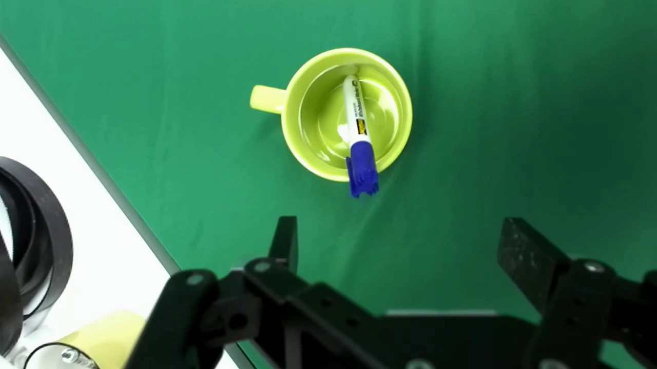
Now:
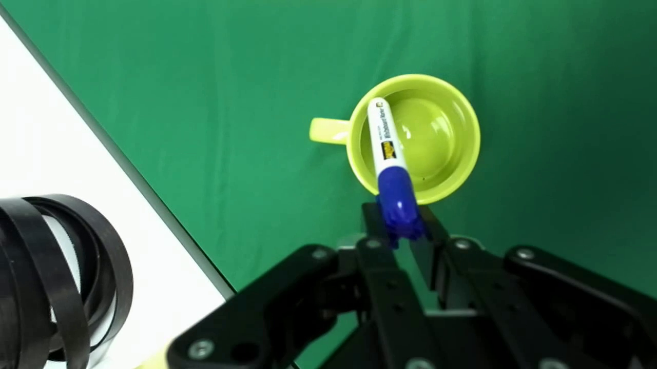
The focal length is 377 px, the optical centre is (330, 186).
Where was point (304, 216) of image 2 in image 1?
[248, 189]
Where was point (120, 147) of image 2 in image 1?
[60, 108]
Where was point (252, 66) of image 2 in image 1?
[199, 32]
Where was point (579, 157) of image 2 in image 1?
[515, 143]
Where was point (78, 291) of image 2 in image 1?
[9, 256]
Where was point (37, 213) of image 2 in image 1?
out of view
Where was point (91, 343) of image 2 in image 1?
[24, 312]
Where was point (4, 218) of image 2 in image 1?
out of view
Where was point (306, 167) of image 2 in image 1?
[251, 139]
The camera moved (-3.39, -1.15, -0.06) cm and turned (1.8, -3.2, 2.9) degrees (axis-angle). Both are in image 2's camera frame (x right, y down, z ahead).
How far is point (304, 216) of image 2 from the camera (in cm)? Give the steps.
Match in image 1: (248, 189)
Lens distortion: small
Without the rotation = (248, 189) rotated by (-1.8, 3.2, -2.9) degrees = (270, 204)
Disparity in x = 270 - 304 = -34 px
Pixels from centre = 270 - 330 = -60 px
Depth = (focal length × move right - pixels from centre × move ahead) / disparity = (377 × (-3.39) - (-60) × (-0.06)) / (-34) = (-1278.03 - 3.6) / (-34) = -1281.63 / (-34) = 37.7 cm
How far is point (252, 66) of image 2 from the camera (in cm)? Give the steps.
Match in image 1: (199, 32)
Lens distortion: small
Without the rotation = (199, 32) rotated by (-1.8, 3.2, -2.9) degrees = (217, 54)
Disparity in x = 217 - 252 = -35 px
Pixels from centre = 217 - 330 = -113 px
Depth = (focal length × move right - pixels from centre × move ahead) / disparity = (377 × (-3.39) - (-113) × (-0.06)) / (-35) = (-1278.03 - 6.78) / (-35) = -1284.81 / (-35) = 36.7 cm
